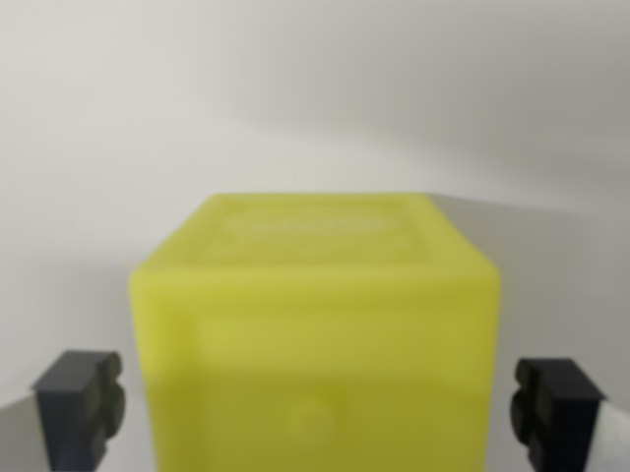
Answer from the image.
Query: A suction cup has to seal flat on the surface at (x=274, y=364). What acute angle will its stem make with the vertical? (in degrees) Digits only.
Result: 2
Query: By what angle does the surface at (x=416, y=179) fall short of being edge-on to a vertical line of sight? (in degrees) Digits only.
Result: 90
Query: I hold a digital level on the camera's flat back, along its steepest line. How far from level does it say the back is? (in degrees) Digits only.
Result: 16
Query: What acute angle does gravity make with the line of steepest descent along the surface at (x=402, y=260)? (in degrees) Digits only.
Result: 2
